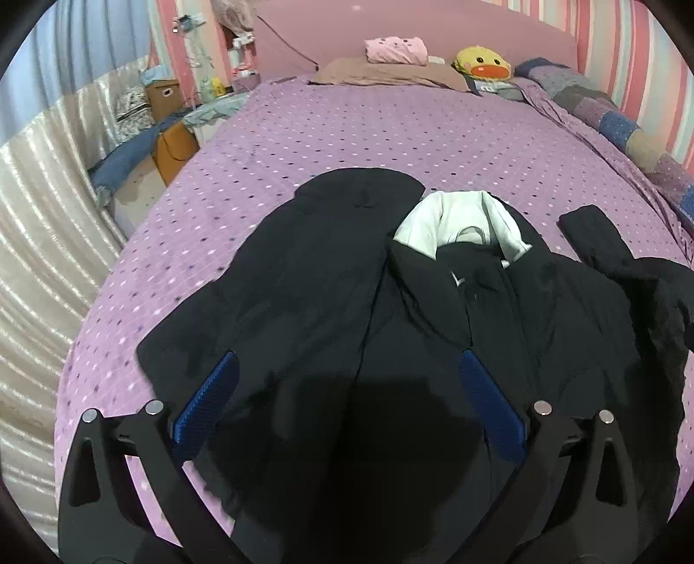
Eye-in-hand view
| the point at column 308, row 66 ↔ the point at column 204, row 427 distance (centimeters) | 152.6 |
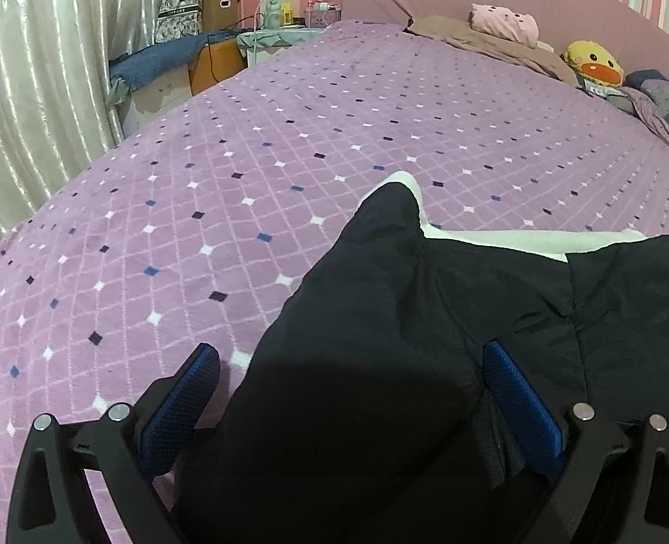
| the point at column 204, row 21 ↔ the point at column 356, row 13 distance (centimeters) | 75.1 |
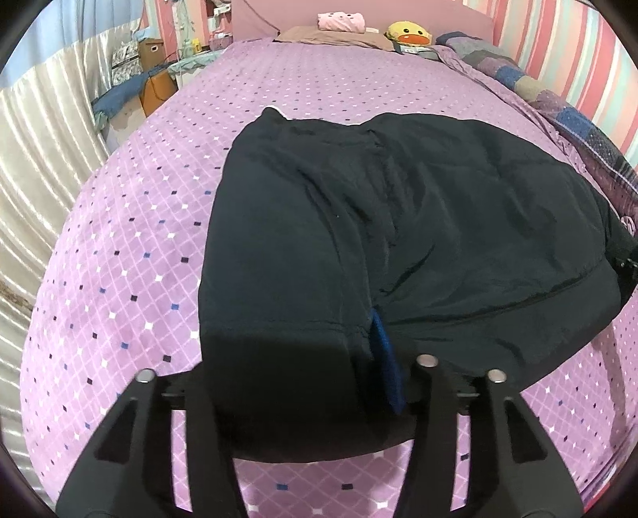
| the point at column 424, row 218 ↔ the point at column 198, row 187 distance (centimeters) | 28.1 |
